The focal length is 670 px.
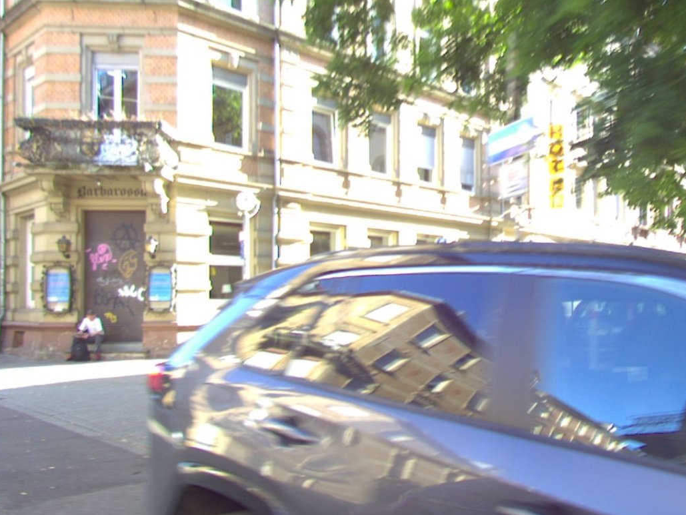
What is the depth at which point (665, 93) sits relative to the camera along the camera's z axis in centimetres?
335

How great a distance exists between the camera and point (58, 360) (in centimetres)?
1529

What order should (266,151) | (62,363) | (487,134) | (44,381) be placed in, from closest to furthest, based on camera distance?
(487,134) → (44,381) → (62,363) → (266,151)

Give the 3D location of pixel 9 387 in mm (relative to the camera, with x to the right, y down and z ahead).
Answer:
(-5194, 2011, 11267)

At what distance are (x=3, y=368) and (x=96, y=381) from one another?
12.4 ft

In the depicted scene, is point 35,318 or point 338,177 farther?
point 338,177

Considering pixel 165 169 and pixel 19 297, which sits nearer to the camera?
pixel 165 169

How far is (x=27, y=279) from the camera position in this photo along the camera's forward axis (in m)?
18.5

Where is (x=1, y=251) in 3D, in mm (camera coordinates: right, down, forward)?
(-8763, -114, 18781)

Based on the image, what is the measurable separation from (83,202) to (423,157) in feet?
35.3

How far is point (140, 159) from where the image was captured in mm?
16809

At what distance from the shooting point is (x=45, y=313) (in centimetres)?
1657

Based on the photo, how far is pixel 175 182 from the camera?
654 inches

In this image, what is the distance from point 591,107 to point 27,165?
14498 millimetres

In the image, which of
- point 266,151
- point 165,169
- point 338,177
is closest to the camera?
point 165,169

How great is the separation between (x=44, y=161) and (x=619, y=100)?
1455cm

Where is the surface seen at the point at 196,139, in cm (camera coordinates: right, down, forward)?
(-345, -275, 1687)

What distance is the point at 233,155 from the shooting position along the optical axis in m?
17.6

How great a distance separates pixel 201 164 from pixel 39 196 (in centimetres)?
377

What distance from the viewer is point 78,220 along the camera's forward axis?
16730mm

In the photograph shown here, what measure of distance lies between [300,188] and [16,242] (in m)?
7.32

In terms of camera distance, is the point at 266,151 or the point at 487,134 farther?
the point at 266,151

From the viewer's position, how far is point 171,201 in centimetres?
1655
